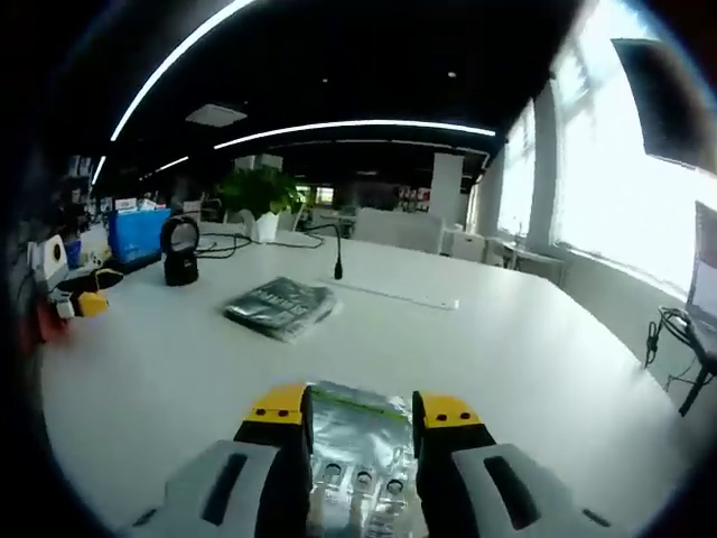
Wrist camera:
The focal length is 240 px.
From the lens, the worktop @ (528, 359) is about 26.7cm away.
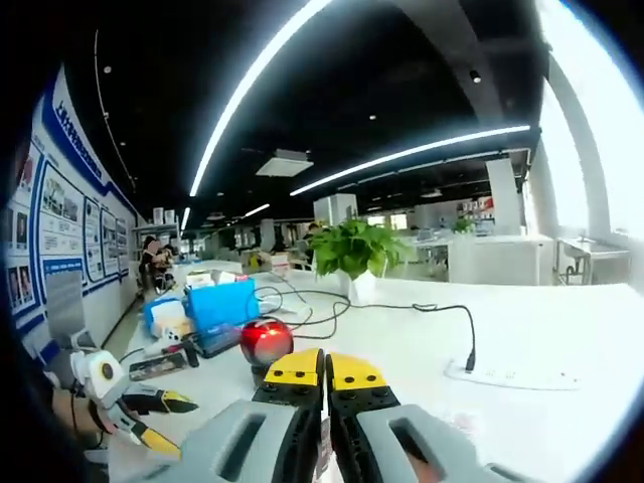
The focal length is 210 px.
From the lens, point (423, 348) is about 39.3cm away.
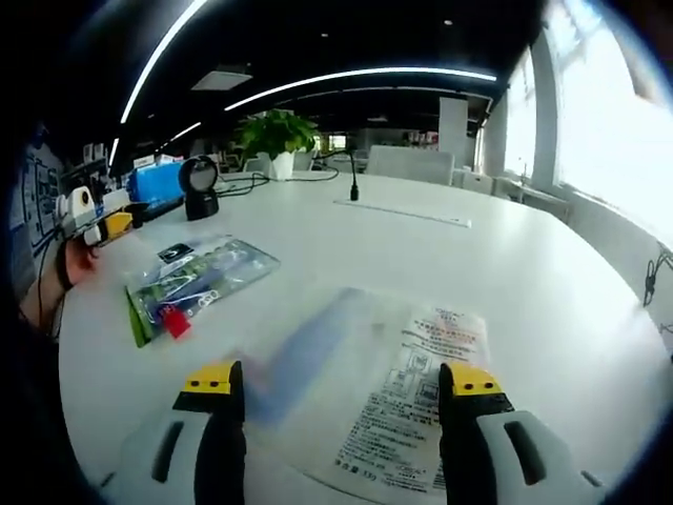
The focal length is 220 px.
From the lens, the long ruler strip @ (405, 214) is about 42.1cm away.
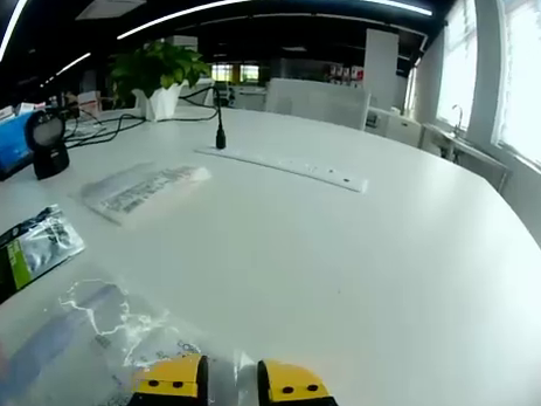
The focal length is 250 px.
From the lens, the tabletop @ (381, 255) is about 20.5cm away.
